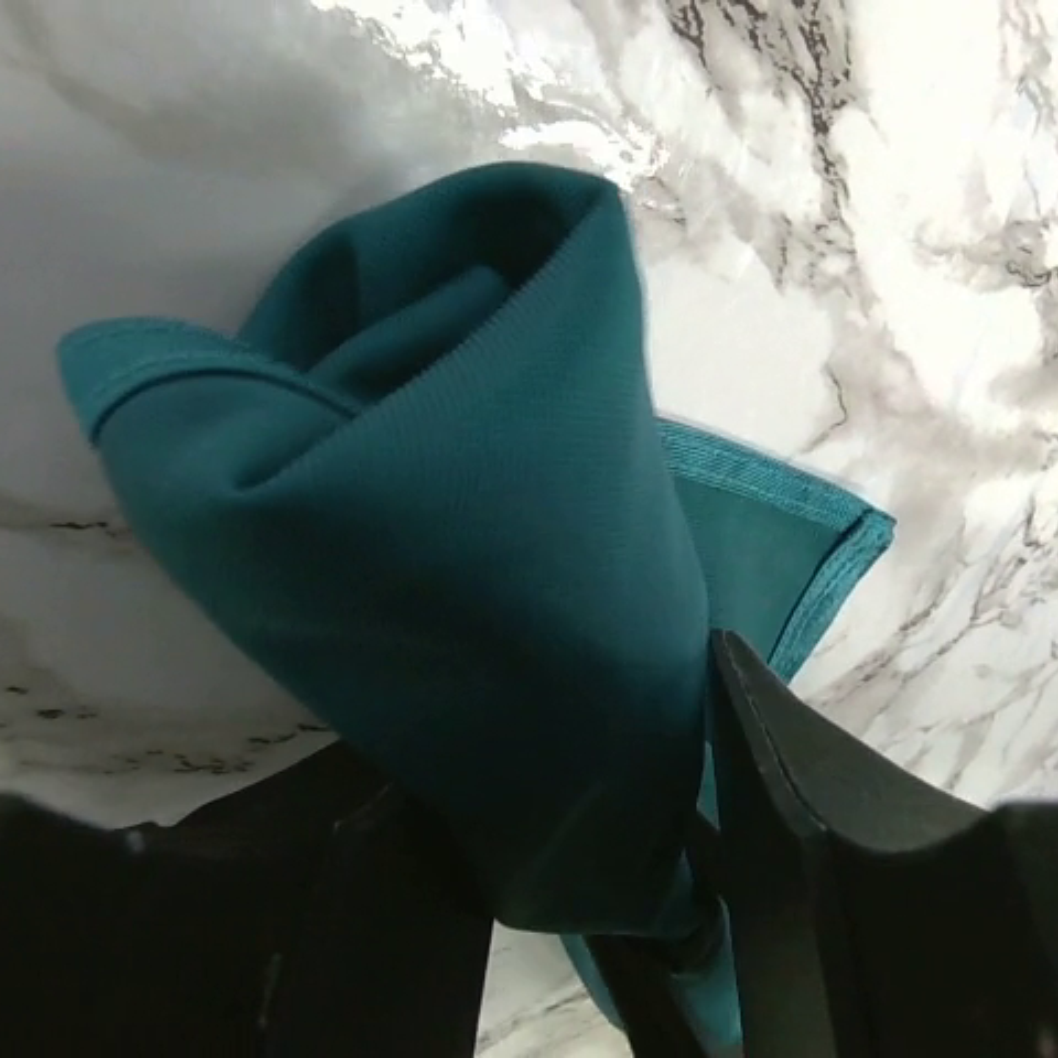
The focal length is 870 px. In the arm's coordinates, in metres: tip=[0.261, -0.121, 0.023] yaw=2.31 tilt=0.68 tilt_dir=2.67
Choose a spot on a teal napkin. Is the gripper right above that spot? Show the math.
Teal napkin: at (415, 486)
Spot straight below the gripper: (573, 610)
Gap right in the picture ≈ -0.038 m
Gap up in the picture ≈ 0.065 m
Picture right, in the arm's axes = (cos(yaw), sin(yaw)) = (cos(2.31), sin(2.31)) = (-0.674, 0.739)
Picture up, in the arm's axes = (-sin(yaw), cos(yaw)) = (-0.739, -0.674)
Move = gap right · picture right + gap up · picture up = -0.038 · (-0.674, 0.739) + 0.065 · (-0.739, -0.674) = (-0.022, -0.072) m
Target = tip + move = (0.261, -0.121) + (-0.022, -0.072) = (0.239, -0.193) m
Length of the move = √((-0.022)² + (-0.072)²) = 0.075 m
Lined up (within 0.02 m)? 0.075 ≥ 0.02, so no
